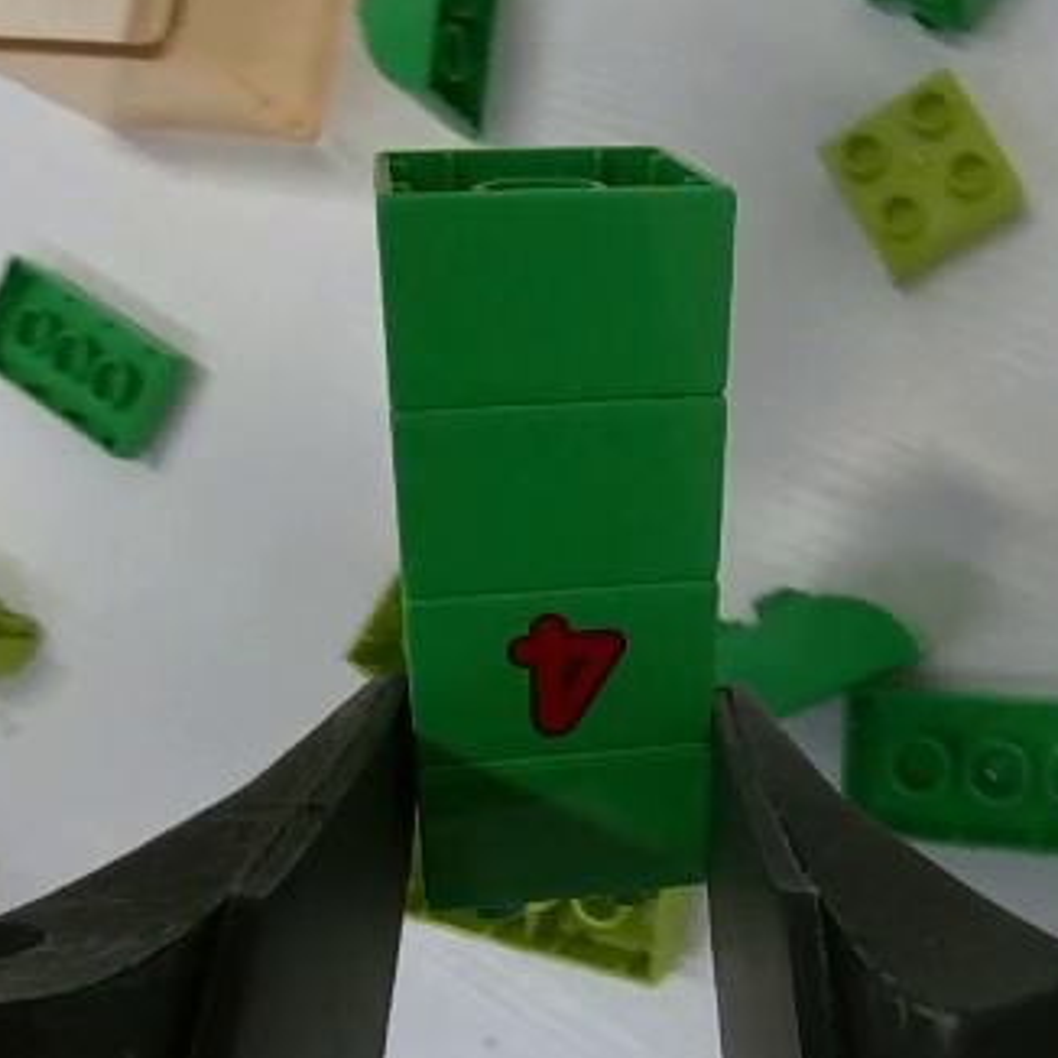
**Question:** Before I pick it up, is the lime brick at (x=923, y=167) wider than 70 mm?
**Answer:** nope

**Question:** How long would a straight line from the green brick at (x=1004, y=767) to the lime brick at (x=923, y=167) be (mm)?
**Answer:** 126 mm

